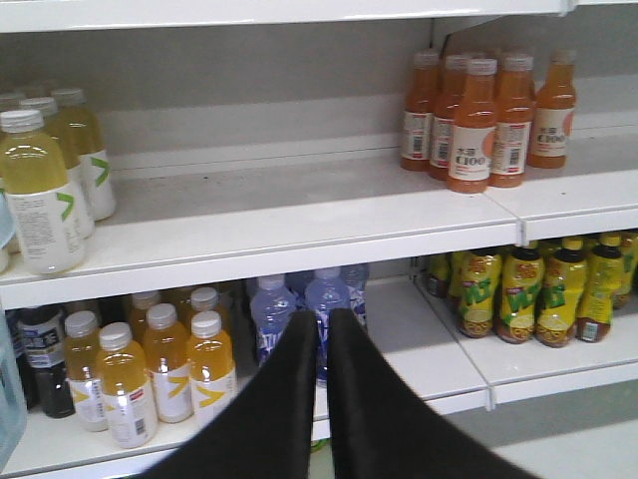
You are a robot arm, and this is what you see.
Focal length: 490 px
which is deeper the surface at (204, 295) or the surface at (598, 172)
The surface at (598, 172).

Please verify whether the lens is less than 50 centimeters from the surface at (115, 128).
No.

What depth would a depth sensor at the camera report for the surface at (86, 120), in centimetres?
65.9 centimeters.

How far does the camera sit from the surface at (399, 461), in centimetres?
6.1 centimeters.

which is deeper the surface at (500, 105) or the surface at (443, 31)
The surface at (443, 31).

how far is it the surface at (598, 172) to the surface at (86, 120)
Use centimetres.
81.2 centimeters.

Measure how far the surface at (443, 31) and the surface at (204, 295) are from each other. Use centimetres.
61.2 centimeters.

